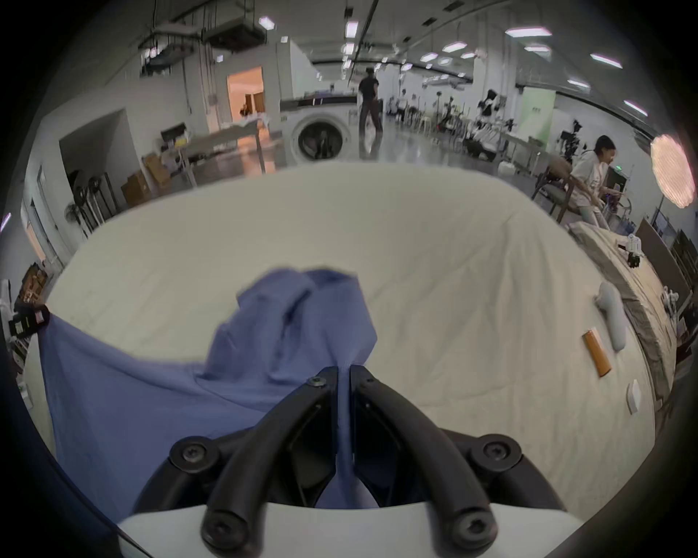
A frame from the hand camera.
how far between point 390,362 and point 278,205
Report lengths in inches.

Roughly 12.7in.

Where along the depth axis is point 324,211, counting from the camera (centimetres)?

Roughly 32.5cm.

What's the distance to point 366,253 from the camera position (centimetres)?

Roughly 25.0cm.

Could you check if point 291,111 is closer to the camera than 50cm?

No.

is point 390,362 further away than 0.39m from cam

No.

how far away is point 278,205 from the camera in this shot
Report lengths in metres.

Roughly 0.349m.

